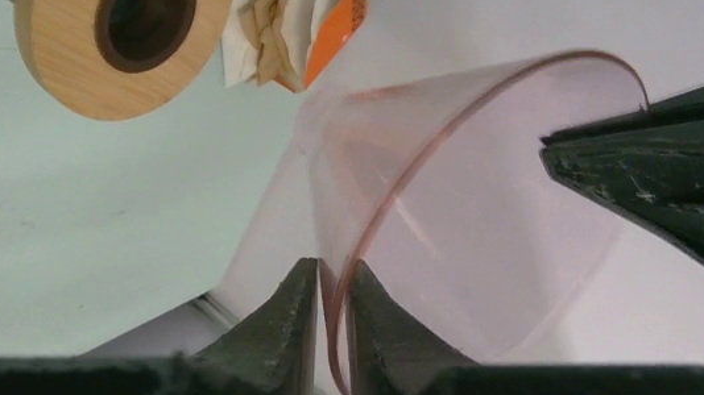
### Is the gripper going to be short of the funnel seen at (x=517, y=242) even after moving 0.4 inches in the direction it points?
yes

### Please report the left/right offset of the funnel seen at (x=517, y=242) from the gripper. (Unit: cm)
right by 6.8

